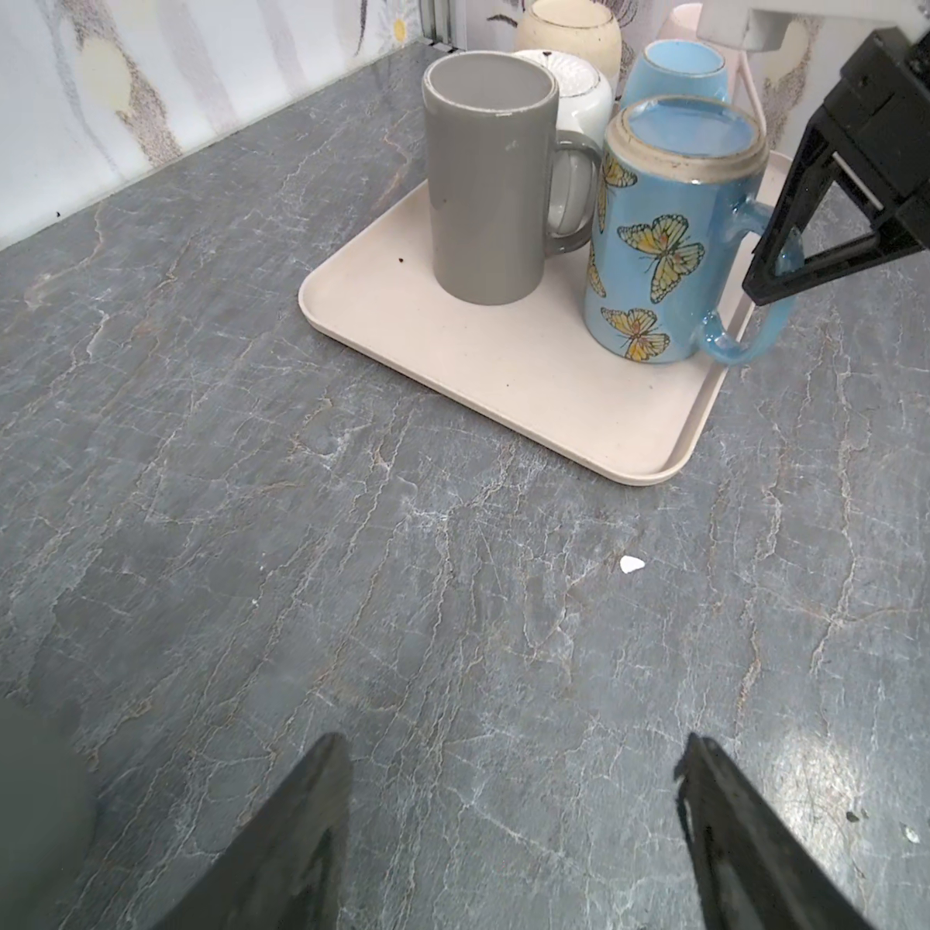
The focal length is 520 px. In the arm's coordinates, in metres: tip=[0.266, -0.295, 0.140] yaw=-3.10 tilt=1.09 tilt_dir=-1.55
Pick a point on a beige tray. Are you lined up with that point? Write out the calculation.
Beige tray: pixel (485, 378)
Spot straight below the gripper: (504, 816)
Offset right in the picture ≈ -0.013 m
Offset up in the picture ≈ 0.214 m
Picture right, in the arm's axes = (cos(yaw), sin(yaw)) = (cos(-3.10), sin(-3.10)) = (-0.999, -0.042)
Picture up, in the arm's axes = (-sin(yaw), cos(yaw)) = (0.042, -0.999)
Move = offset right * picture right + offset up * picture up = -0.013 * (-0.999, -0.042) + 0.214 * (0.042, -0.999) = (0.022, -0.213) m
Goal = tip + move = (0.266, -0.295) + (0.022, -0.213) = (0.288, -0.508) m
Length of the move = sqrt(0.022^2 + (-0.213)^2) = 0.214 m
Lined up (within 0.02 m)? 0.214 >= 0.02, so no
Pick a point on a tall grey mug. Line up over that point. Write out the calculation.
Tall grey mug: pixel (490, 186)
Spot straight below the gripper: (504, 816)
Offset right in the picture ≈ -0.011 m
Offset up in the picture ≈ 0.278 m
Picture right, in the arm's axes = (cos(yaw), sin(yaw)) = (cos(-3.10), sin(-3.10)) = (-0.999, -0.042)
Picture up, in the arm's axes = (-sin(yaw), cos(yaw)) = (0.042, -0.999)
Move = offset right * picture right + offset up * picture up = -0.011 * (-0.999, -0.042) + 0.278 * (0.042, -0.999) = (0.023, -0.277) m
Goal = tip + move = (0.266, -0.295) + (0.023, -0.277) = (0.289, -0.572) m
Length of the move = sqrt(0.023^2 + (-0.277)^2) = 0.278 m
Lined up before the move (within 0.02 m)? 0.278 >= 0.02, so no
